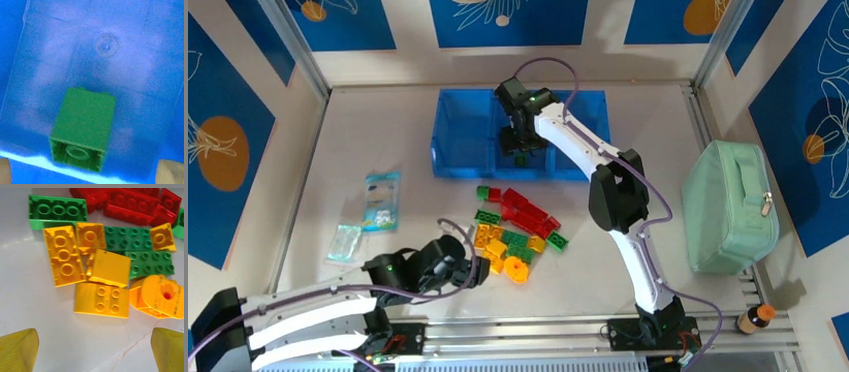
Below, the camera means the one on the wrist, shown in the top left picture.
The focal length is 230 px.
Query: How much approach distance remains between the fingertips and the small green brick near (x=84, y=129)? I need it in cm. Tell me briefly.
Result: I'd say 3.9 centimeters.
